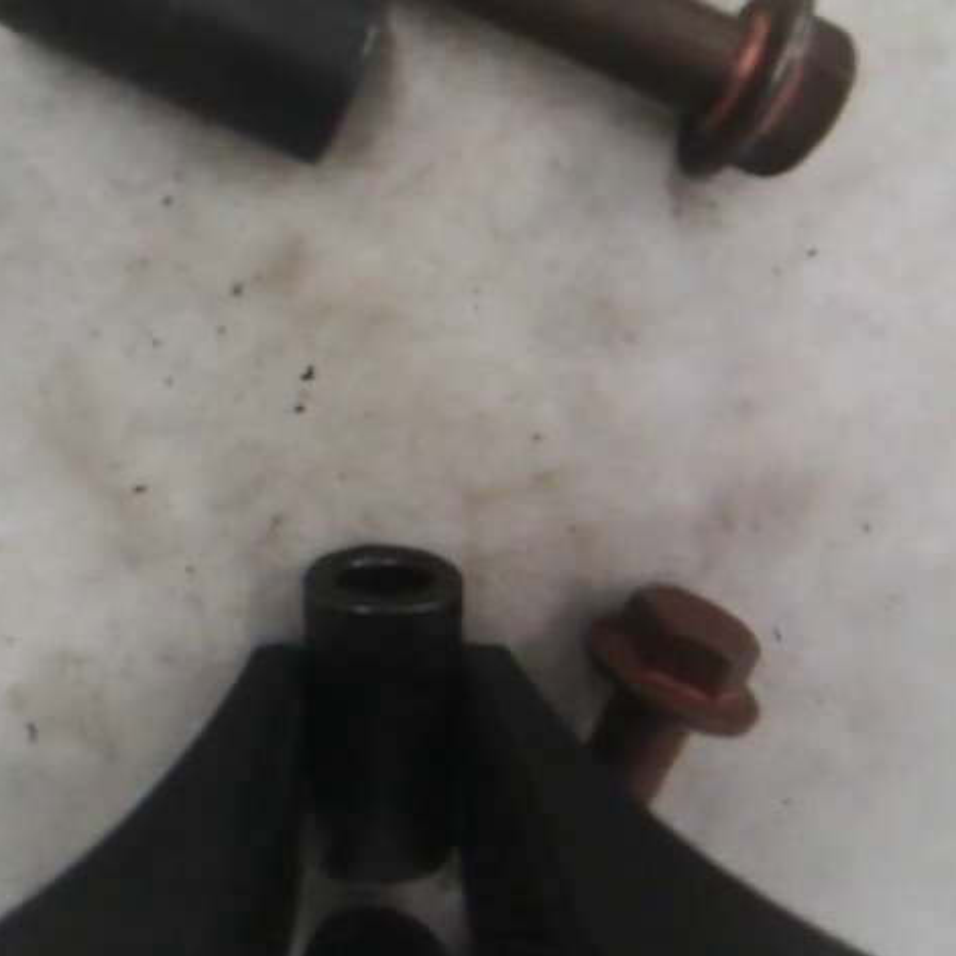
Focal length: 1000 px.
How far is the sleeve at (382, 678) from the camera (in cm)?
10.8
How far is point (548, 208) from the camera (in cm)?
10.9
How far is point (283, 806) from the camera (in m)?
0.094
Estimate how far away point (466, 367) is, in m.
0.113
